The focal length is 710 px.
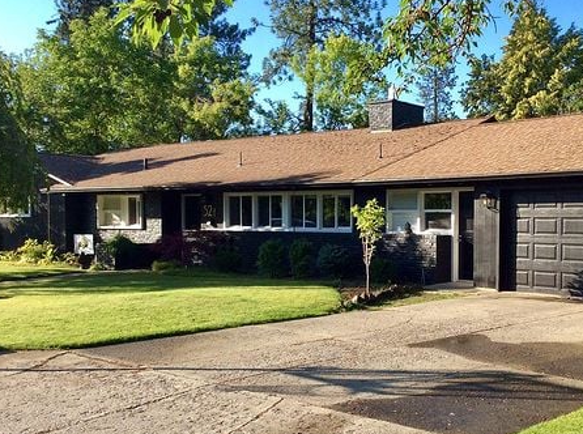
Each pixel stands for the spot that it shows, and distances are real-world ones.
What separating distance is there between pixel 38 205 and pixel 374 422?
24.9 meters

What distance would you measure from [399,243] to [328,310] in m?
5.57

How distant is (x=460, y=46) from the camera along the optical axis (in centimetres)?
683

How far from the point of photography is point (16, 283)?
19.5m

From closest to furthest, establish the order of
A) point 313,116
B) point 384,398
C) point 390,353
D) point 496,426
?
point 496,426 → point 384,398 → point 390,353 → point 313,116

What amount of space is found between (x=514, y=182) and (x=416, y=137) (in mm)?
6754

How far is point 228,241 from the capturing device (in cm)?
2185

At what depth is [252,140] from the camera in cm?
2764

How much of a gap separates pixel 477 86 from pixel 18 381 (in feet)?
125

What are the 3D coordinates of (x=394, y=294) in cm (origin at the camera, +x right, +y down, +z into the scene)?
(216, 164, 1477)

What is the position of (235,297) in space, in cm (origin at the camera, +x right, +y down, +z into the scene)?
(-112, 163, 1446)

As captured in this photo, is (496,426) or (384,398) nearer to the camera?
(496,426)

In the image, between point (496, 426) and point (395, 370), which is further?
point (395, 370)

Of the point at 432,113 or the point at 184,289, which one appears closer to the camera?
the point at 184,289

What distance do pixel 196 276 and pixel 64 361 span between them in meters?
11.3

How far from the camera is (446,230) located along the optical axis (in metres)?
17.2

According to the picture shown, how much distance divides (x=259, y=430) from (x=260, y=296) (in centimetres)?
890

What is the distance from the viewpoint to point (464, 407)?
6.21 m

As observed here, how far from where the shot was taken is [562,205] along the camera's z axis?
46.8 ft

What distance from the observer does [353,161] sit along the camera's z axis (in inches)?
815

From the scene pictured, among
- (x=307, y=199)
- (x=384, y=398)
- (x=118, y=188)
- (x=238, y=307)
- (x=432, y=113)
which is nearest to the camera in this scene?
(x=384, y=398)

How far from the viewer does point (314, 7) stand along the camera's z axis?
41.5 metres

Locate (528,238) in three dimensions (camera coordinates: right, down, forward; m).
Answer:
(5.09, 0.46, 14.92)
